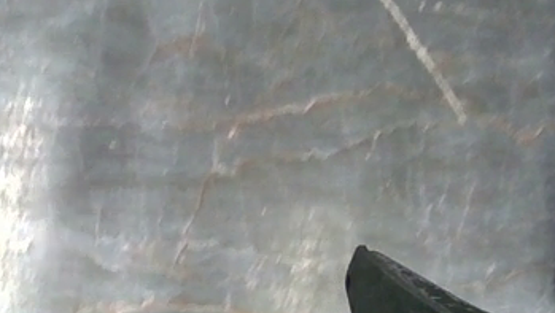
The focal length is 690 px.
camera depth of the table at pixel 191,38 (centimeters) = 29.1
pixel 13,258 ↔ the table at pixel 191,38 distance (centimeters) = 12.1
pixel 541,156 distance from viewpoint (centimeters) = 32.9
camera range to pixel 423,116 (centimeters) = 31.5
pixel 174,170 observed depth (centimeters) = 29.4
